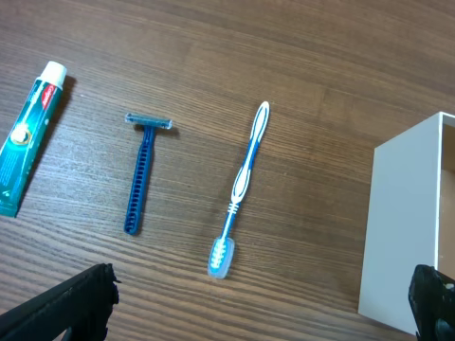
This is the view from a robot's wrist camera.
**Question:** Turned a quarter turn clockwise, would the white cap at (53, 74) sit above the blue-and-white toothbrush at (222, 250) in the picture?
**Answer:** yes

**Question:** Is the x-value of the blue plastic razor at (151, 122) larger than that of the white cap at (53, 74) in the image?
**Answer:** yes

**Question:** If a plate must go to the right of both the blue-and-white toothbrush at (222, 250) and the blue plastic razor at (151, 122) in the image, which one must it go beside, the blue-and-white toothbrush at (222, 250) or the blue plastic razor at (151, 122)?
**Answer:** the blue-and-white toothbrush

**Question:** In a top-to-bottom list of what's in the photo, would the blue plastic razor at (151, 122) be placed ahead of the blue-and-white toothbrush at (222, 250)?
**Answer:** yes

